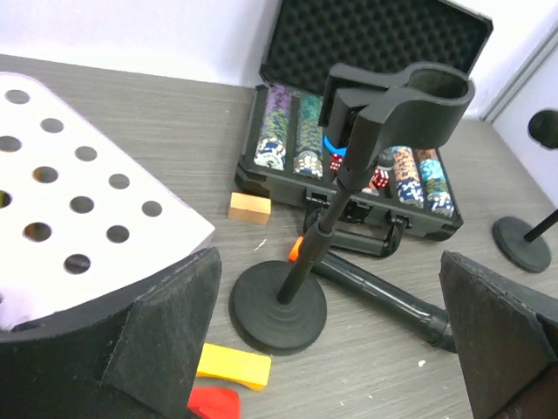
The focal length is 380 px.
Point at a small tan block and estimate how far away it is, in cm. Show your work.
Position in the image: (249, 209)
Endpoints: (230, 205), (269, 212)
Span in pixels = √((269 − 230)² + (212 − 205)²) = 40 px
Actual span ≈ 4.9 cm
Depth = focal length × actual span / span in pixels = 380 × 4.9 / 40 = 46.6 cm
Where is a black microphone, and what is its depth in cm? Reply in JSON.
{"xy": [557, 130], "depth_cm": 44.2}
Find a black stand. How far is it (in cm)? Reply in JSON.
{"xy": [519, 240], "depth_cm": 65.3}
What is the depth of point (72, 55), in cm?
54.6
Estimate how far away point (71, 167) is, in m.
0.365
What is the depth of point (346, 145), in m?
0.231
